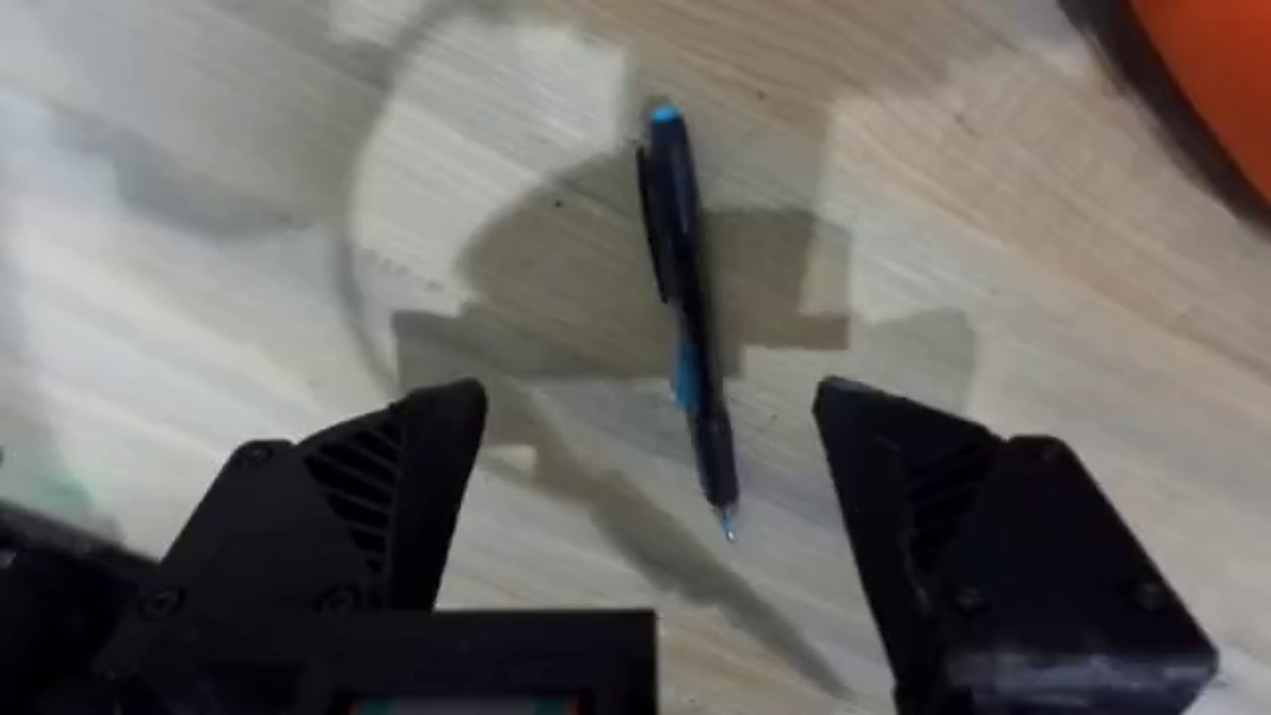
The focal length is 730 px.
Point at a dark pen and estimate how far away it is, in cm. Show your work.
Pixel: (686, 318)
Edges: (656, 106), (713, 507)
Size in the image = sqrt((713 - 656)^2 + (507 - 106)^2) = 405 px
Real size ≈ 13.1 cm
Depth = focal length * real size / size in the image = 730 * 13.1 / 405 = 23.6 cm
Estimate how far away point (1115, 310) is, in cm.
22.5
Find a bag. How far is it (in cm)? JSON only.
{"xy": [1216, 56], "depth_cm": 16.2}
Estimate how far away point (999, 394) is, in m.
0.237
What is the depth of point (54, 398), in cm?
24.6
